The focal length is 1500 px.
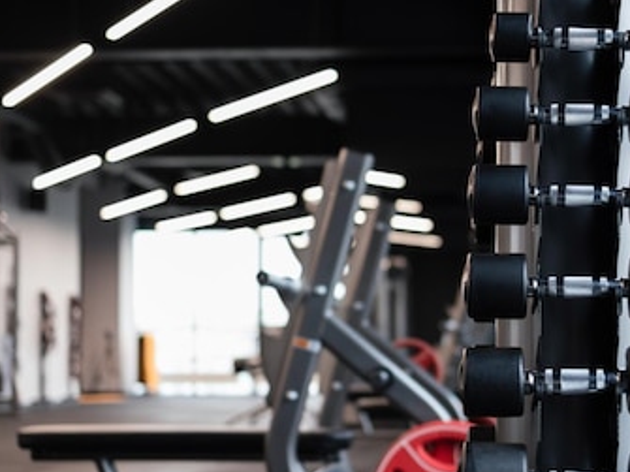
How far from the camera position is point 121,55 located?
969 centimetres

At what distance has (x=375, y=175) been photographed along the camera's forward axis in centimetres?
1287

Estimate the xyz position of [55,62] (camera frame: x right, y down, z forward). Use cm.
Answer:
(-144, -96, 839)

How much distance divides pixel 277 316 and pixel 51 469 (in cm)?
1355

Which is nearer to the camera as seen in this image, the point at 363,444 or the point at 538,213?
the point at 538,213

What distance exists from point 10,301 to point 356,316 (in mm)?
8826

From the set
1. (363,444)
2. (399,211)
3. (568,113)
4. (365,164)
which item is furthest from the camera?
(399,211)

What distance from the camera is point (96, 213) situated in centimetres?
1916

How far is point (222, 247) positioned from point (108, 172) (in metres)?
4.08

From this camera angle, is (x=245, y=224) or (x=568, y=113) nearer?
(x=568, y=113)

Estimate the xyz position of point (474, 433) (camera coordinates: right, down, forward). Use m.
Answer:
(0.32, 0.39, 3.00)

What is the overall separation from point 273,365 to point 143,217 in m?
16.7

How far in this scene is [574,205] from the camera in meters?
2.85

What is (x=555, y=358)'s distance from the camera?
9.55 feet

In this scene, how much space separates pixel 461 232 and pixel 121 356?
5949 millimetres

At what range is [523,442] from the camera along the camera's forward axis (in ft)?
9.68

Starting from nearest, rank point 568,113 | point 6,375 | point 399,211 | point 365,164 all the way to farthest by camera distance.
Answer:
point 568,113, point 365,164, point 6,375, point 399,211

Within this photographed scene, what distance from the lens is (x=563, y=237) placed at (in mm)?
2941

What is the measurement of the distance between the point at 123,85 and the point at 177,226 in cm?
831

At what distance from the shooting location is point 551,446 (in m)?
2.90

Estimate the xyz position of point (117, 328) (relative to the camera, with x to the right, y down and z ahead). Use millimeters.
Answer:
(-2484, 1160, 19022)

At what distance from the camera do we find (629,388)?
274cm

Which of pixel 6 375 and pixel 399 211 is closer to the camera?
pixel 6 375
